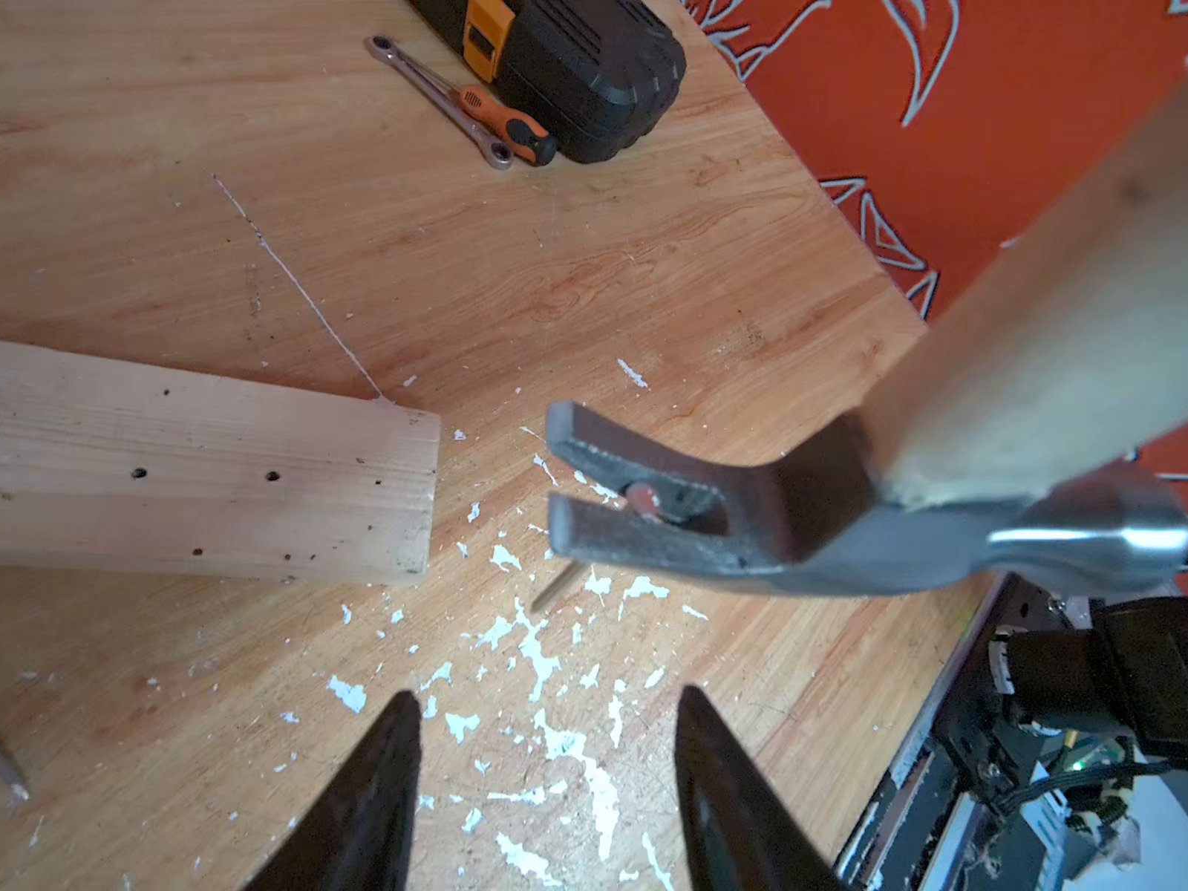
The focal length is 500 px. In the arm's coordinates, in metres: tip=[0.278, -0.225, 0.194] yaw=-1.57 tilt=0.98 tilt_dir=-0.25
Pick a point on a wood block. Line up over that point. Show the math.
Wood block: at (32, 456)
Where the gripper would land: (421, 702)
Gap right in the picture ≈ -0.163 m
Gap up in the picture ≈ 0.080 m
Picture right, in the arm's axes = (cos(yaw), sin(yaw)) = (cos(-1.57), sin(-1.57)) = (0.001, -1.000)
Picture up, in the arm's axes = (-sin(yaw), cos(yaw)) = (1.000, 0.001)
Move = gap right * picture right + gap up * picture up = -0.163 * (0.001, -1.000) + 0.080 * (1.000, 0.001) = (0.080, 0.163) m
Target = tip + move = (0.278, -0.225) + (0.080, 0.163) = (0.358, -0.062) m
Distance to move = sqrt(0.080^2 + 0.163^2) = 0.182 m
Lined up to begin with (within 0.02 m)? 0.182 >= 0.02, so no
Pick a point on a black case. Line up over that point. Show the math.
Black case: at (592, 57)
Where the gripper would land: (421, 702)
Gap right in the picture ≈ 0.071 m
Gap up in the picture ≈ 0.413 m
Picture right, in the arm's axes = (cos(yaw), sin(yaw)) = (cos(-1.57), sin(-1.57)) = (0.001, -1.000)
Picture up, in the arm's axes = (-sin(yaw), cos(yaw)) = (1.000, 0.001)
Move = gap right * picture right + gap up * picture up = 0.071 * (0.001, -1.000) + 0.413 * (1.000, 0.001) = (0.413, -0.071) m
Target = tip + move = (0.278, -0.225) + (0.413, -0.071) = (0.691, -0.296) m
Distance to move = sqrt(0.413^2 + (-0.071)^2) = 0.419 m
Lined up to begin with (within 0.02 m)? 0.419 >= 0.02, so no
